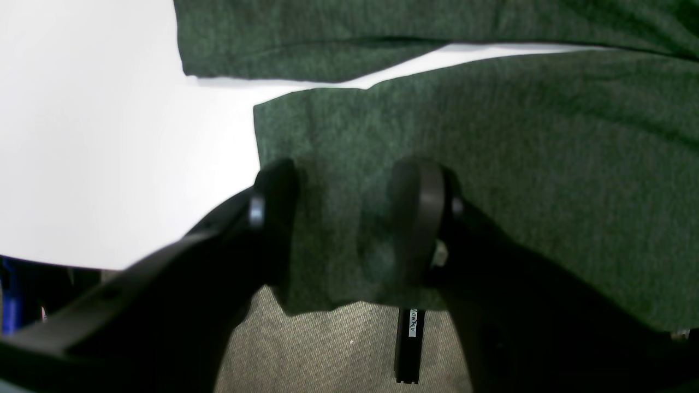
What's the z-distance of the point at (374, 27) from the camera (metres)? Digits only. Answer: 0.117
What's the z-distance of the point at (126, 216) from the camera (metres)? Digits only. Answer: 0.128
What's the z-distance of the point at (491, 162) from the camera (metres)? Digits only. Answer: 0.118
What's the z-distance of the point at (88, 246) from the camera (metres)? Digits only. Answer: 0.129
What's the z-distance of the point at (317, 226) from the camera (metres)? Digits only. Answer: 0.118
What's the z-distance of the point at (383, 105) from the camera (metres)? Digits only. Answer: 0.120
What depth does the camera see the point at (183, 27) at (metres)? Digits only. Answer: 0.117
